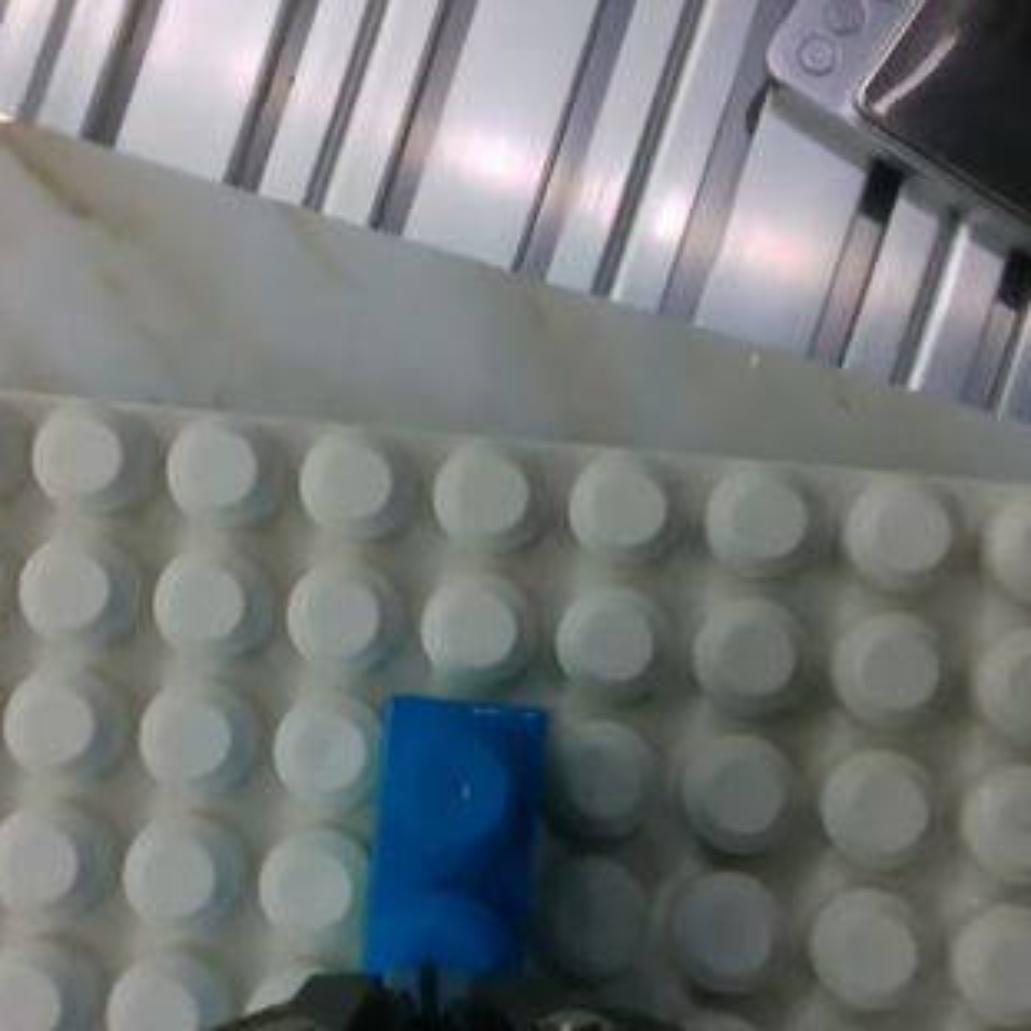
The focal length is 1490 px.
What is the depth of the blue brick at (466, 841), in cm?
28.7
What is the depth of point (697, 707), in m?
0.349
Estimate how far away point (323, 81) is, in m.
0.397
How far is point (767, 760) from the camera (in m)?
0.342
